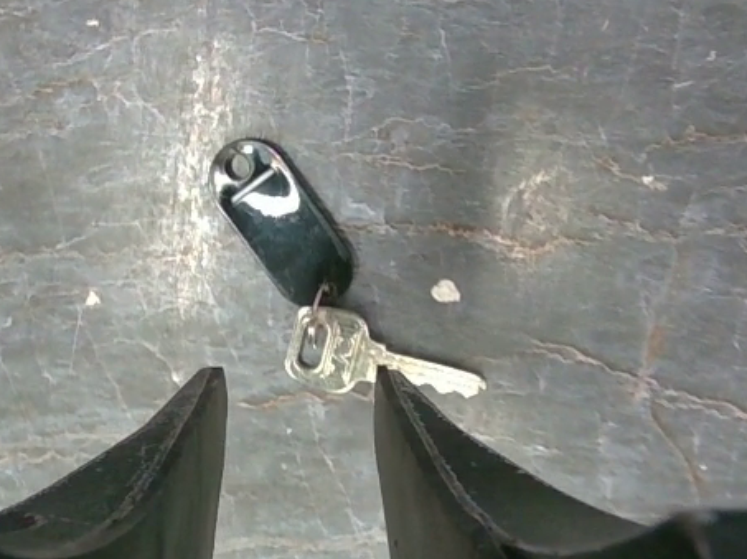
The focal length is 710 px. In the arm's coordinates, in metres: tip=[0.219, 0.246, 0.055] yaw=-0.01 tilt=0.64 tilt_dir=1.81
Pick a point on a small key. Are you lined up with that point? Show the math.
Small key: at (333, 352)
Spot straight below the gripper: (330, 327)
Error right in the image ≈ 0.001 m
Error up in the image ≈ -0.007 m
Image right, in the arm's axes = (cos(yaw), sin(yaw)) = (cos(-0.01), sin(-0.01)) = (1.000, -0.010)
Image up, in the arm's axes = (-sin(yaw), cos(yaw)) = (0.010, 1.000)
Move = error right × image right + error up × image up = 0.001 × (1.000, -0.010) + (-0.007) × (0.010, 1.000) = (0.001, -0.007) m
Target = tip + move = (0.219, 0.246) + (0.001, -0.007) = (0.220, 0.239) m
Length of the move = √(0.001² + (-0.007)²) = 0.007 m
Lined up (within 0.02 m)? 0.007 < 0.02, so yes
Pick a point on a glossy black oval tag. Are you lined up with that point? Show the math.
Glossy black oval tag: at (266, 198)
Spot straight below the gripper: (330, 327)
Error right in the image ≈ -0.016 m
Error up in the image ≈ 0.034 m
Image right, in the arm's axes = (cos(yaw), sin(yaw)) = (cos(-0.01), sin(-0.01)) = (1.000, -0.010)
Image up, in the arm's axes = (-sin(yaw), cos(yaw)) = (0.010, 1.000)
Move = error right × image right + error up × image up = -0.016 × (1.000, -0.010) + 0.034 × (0.010, 1.000) = (-0.016, 0.034) m
Target = tip + move = (0.219, 0.246) + (-0.016, 0.034) = (0.203, 0.280) m
Length of the move = √((-0.016)² + 0.034²) = 0.038 m
Lined up (within 0.02 m)? 0.038 ≥ 0.02, so no
